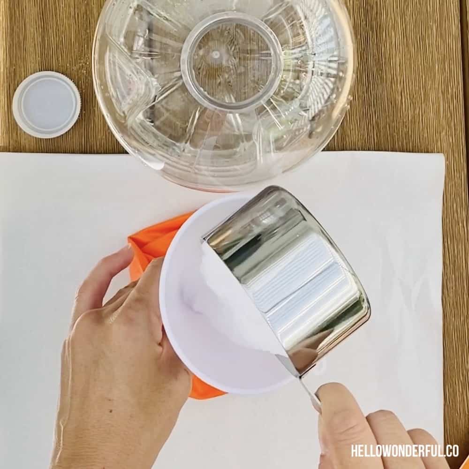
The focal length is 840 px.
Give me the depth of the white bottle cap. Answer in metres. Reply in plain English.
0.486 m or so.
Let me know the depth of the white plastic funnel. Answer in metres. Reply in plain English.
0.466 m.
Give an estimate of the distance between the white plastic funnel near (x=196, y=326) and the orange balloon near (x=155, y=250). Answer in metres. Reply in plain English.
Roughly 0.058 m.
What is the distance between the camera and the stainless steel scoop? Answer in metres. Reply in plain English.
It's roughly 0.382 m from the lens.
